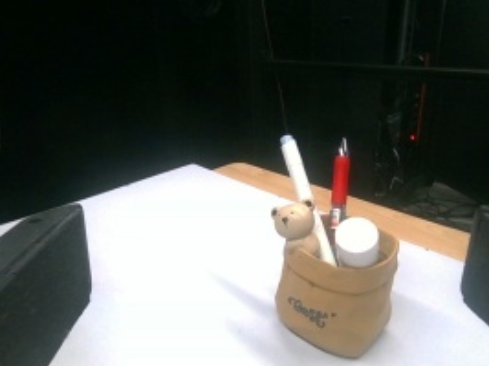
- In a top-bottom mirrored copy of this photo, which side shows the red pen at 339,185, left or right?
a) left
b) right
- b) right
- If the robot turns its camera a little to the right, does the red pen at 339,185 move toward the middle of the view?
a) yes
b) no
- a) yes
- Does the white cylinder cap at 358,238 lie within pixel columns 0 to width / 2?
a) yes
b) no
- b) no
